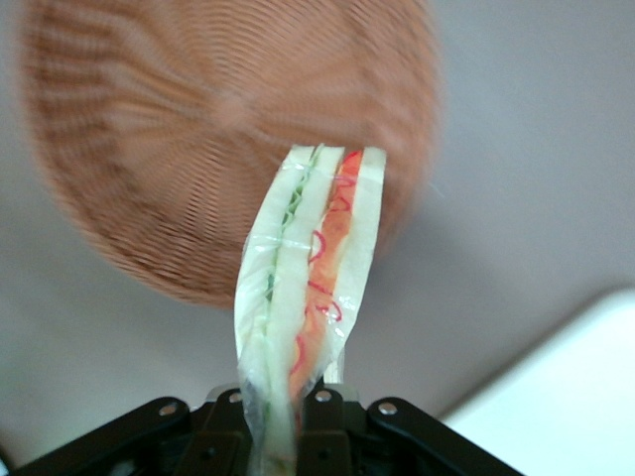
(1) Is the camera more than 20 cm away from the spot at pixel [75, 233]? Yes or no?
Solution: Yes
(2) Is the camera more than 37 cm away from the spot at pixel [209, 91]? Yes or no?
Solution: No
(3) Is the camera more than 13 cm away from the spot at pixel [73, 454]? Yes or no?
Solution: No
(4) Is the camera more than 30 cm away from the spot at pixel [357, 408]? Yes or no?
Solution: No
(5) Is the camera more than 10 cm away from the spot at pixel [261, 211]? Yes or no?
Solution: Yes
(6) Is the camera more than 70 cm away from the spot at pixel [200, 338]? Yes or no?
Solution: No
